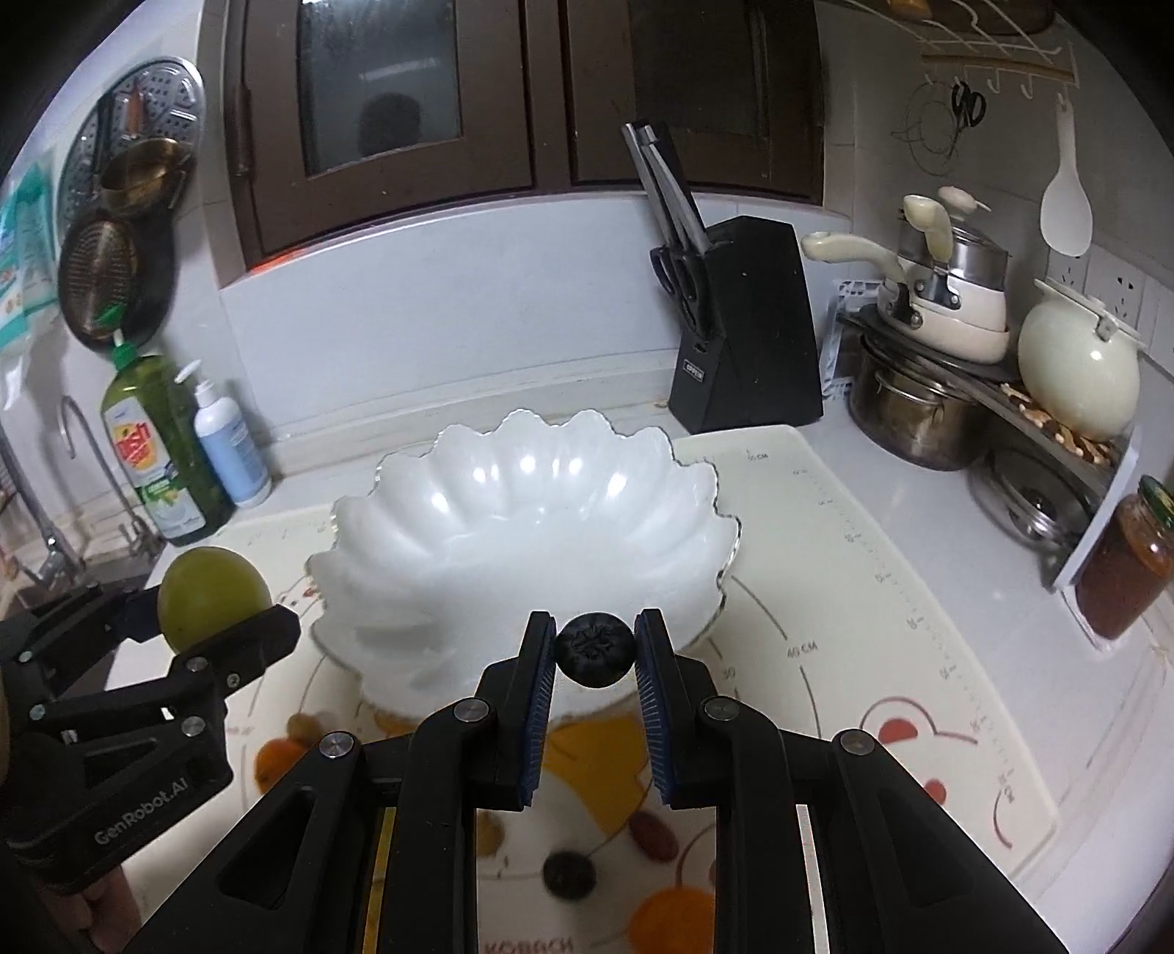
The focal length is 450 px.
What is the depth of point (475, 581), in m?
0.331
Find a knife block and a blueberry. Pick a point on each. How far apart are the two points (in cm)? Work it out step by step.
Knife block: at (756, 369), depth: about 42.3 cm
Blueberry: at (596, 643), depth: about 10.8 cm
Gap in the image plane: about 23.7 cm
Depth gap = 42.3 - 10.8 = 31.5 cm
Distance = sqrt(gap in the image plane^2 + depth gap^2) = sqrt(23.7^2 + 31.5^2) = 39.4 cm
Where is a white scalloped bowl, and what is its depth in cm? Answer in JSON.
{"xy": [572, 518], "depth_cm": 37.3}
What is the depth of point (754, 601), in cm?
30.8
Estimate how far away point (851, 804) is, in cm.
4.7
